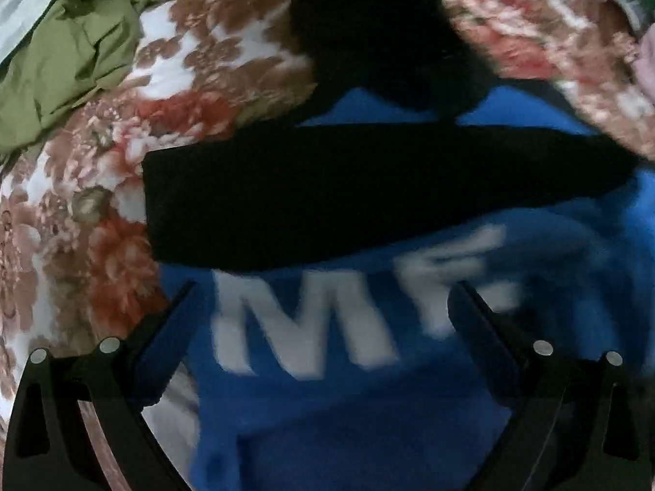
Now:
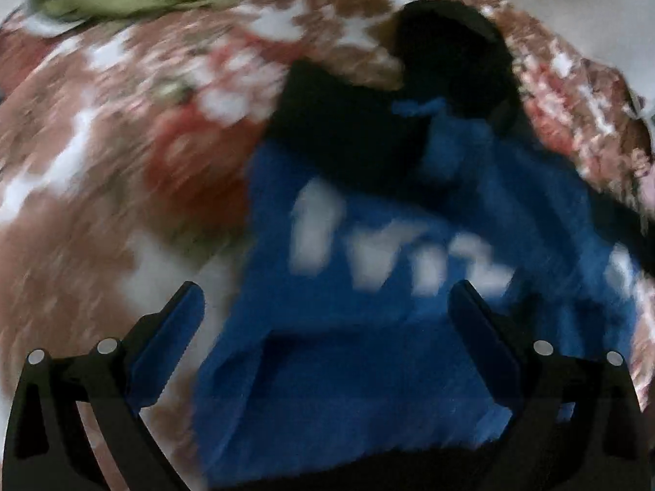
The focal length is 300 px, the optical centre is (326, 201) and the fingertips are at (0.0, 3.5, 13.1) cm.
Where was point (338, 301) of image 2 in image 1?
[303, 387]
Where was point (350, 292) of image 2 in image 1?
[312, 376]
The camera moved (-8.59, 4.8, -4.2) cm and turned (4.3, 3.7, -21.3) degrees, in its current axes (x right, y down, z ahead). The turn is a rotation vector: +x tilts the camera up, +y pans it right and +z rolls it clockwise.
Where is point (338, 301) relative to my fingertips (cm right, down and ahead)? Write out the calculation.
Same point in image 1: (303, 387)
Lens distortion: too large to triangulate
Depth: about 18.0 cm
Right of the camera: about 0.7 cm
Down from the camera: about 6.2 cm
Offset = (right, down, depth) - fingertips = (0.7, 6.2, 18.0) - (0.0, 3.5, 13.1) = (0.7, 2.7, 4.9) cm
Between the fingers? no
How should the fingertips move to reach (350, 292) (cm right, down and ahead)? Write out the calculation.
Same point in image 1: (312, 376)
Lens distortion: too large to triangulate
Depth: about 18.3 cm
Right of the camera: about 1.5 cm
Down from the camera: about 5.7 cm
Offset = (right, down, depth) - fingertips = (1.5, 5.7, 18.3) - (0.0, 3.5, 13.1) = (1.5, 2.2, 5.2) cm
Between the fingers? no
